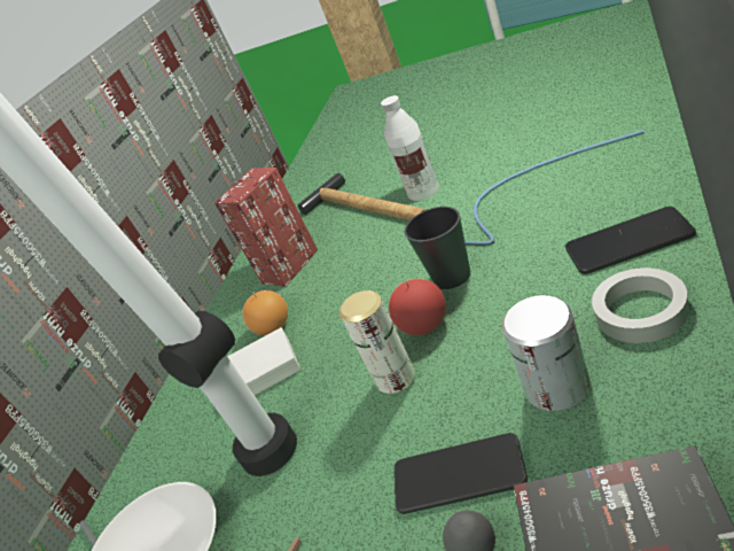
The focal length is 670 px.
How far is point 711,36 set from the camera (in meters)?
0.587

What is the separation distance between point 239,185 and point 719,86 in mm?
731

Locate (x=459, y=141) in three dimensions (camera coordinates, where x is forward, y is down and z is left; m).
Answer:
(1.329, -0.263, -0.182)

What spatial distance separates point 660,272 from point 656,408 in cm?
19.0

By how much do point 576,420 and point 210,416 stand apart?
0.504 metres

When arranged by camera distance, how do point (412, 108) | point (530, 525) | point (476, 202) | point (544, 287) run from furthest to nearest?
1. point (412, 108)
2. point (476, 202)
3. point (544, 287)
4. point (530, 525)

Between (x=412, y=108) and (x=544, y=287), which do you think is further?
(x=412, y=108)

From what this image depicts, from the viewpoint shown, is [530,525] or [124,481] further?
[124,481]

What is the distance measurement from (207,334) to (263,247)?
38.3 centimetres

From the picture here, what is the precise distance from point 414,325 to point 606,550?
15.47 inches

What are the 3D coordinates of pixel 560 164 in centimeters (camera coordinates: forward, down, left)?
(112.8, -18.5, -32.3)

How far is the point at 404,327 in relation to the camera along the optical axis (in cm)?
89.2

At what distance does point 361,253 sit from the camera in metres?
1.141

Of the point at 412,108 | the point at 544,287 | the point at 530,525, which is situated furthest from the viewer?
the point at 412,108

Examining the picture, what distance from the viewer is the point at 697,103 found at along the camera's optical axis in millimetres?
797

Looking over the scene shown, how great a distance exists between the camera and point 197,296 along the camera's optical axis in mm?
1574

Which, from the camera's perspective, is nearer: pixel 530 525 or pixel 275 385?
pixel 530 525

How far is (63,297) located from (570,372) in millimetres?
921

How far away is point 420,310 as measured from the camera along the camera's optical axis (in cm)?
87.5

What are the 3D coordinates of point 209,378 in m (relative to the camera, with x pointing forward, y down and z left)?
(0.746, 0.114, 0.175)

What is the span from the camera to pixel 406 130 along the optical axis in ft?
3.717

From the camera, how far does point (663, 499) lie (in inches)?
22.17

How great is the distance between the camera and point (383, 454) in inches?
30.82
